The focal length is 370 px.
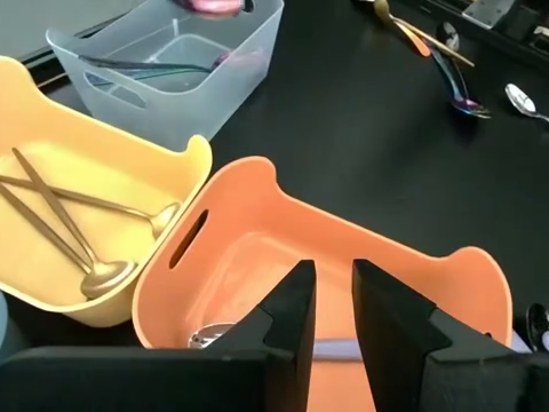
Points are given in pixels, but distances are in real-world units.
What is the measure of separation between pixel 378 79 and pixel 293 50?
0.114 m

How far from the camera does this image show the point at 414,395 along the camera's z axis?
61 mm

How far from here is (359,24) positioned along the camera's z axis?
0.533 metres

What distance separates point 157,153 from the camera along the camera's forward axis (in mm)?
293

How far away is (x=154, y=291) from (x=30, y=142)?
21.1cm

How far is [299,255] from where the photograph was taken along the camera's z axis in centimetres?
30.4

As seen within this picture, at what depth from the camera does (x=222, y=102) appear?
0.353 meters

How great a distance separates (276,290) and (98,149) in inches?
11.22

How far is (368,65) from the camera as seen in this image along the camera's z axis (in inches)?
18.78

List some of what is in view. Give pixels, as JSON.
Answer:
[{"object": "orange bin", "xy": [389, 266]}]

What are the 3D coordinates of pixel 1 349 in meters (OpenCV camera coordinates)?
(-0.128, 0.068, 0.181)

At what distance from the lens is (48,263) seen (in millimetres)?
279

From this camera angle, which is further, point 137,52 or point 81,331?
point 137,52

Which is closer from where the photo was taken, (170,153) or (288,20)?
(170,153)

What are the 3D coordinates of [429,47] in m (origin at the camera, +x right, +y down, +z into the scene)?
(0.221, -0.226, 0.514)

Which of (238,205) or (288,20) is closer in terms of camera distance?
(238,205)

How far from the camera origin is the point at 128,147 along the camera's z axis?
0.988 ft

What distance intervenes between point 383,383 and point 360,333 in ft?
0.058
